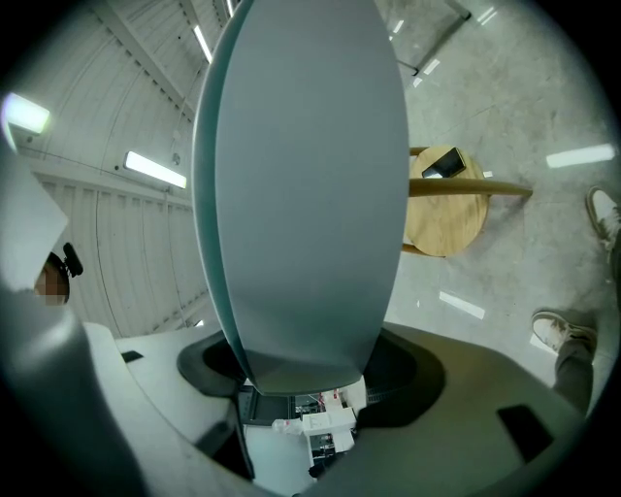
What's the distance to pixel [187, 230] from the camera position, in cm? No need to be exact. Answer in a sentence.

Relative to the camera, pixel [187, 230] sits at a depth of 242 cm.

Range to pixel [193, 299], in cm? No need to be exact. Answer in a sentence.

From the viewpoint of this photo, pixel [193, 299] is 245 cm away.

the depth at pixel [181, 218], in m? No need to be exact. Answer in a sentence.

Measured from the camera, pixel [181, 218] is 2.24 m away.

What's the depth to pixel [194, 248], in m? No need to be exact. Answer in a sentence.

From where the picture was taken, pixel [194, 248] is about 2.64 m away.

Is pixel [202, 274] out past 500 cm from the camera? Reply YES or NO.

NO

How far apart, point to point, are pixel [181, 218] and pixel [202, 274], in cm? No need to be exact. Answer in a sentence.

The real-world distance between pixel [181, 218] and pixel [202, 274] is approximately 130 cm.

